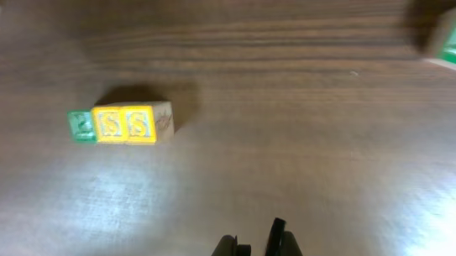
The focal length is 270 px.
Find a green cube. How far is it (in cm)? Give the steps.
Pixel: (80, 117)
Edges: (78, 110), (85, 142)
Apparent size = sqrt((85 - 78)**2 + (142 - 110)**2) = 33 px
Physical size ~ 3.0 cm
Depth = focal length * physical size / apparent size = 270 * 3.0 / 33 = 24.5 cm
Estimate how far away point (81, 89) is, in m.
0.27
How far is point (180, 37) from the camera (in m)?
0.23
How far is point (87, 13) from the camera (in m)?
0.25
